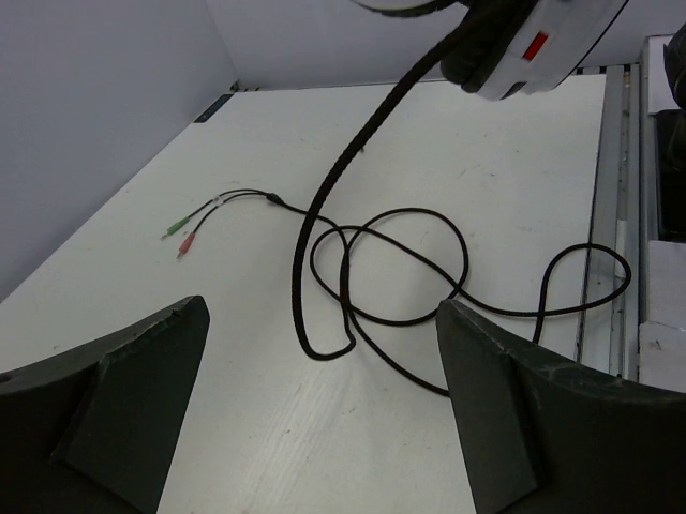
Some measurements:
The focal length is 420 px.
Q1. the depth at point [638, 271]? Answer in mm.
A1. Its depth is about 371 millimetres.

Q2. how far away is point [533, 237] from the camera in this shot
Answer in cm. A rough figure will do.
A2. That's 42 centimetres.

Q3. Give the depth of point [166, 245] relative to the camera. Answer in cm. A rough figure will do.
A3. Roughly 57 centimetres from the viewpoint.

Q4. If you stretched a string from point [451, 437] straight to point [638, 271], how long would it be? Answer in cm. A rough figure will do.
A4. Approximately 23 centimetres.

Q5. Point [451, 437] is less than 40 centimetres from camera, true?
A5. yes

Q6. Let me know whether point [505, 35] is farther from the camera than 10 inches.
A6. no

